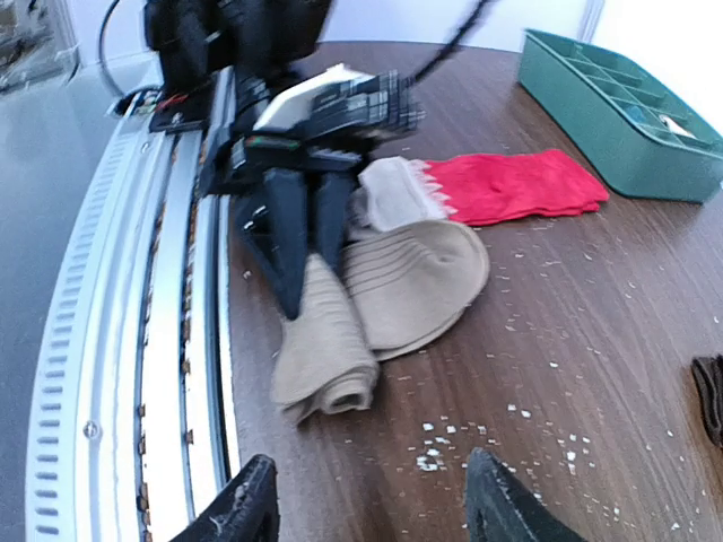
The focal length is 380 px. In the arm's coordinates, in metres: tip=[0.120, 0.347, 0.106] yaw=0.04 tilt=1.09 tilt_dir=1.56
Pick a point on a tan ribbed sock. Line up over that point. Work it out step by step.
Tan ribbed sock: at (328, 369)
Going straight down, the gripper lands at: (356, 502)
Gap right in the picture ≈ -0.015 m
Gap up in the picture ≈ 0.057 m
Picture right, in the arm's axes = (cos(yaw), sin(yaw)) = (cos(0.04), sin(0.04)) = (0.999, 0.040)
Picture up, in the arm's axes = (-sin(yaw), cos(yaw)) = (-0.040, 0.999)
Move = gap right × picture right + gap up × picture up = -0.015 × (0.999, 0.040) + 0.057 × (-0.040, 0.999) = (-0.017, 0.056) m
Goal = tip + move = (0.120, 0.347) + (-0.017, 0.056) = (0.103, 0.403) m
Length of the move = √((-0.017)² + 0.056²) = 0.059 m
Already lined up (within 0.02 m)? 0.059 ≥ 0.02, so no
